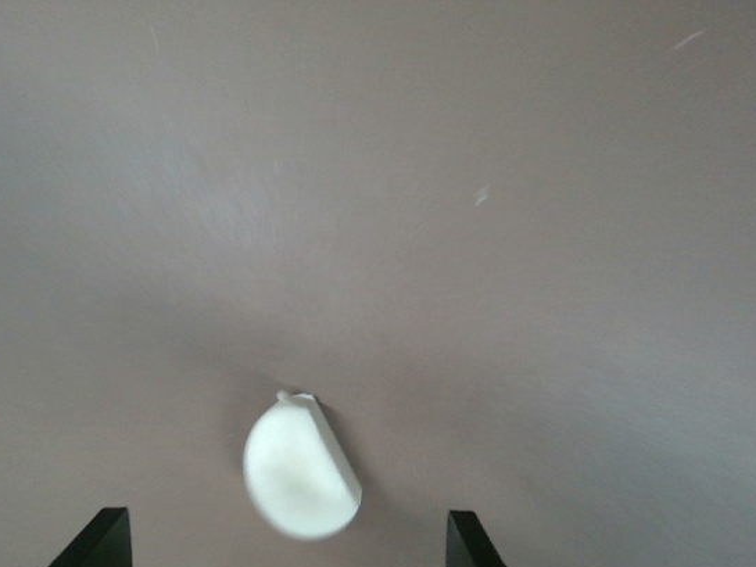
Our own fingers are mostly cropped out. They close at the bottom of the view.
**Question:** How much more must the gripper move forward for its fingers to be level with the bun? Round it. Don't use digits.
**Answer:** eight centimetres

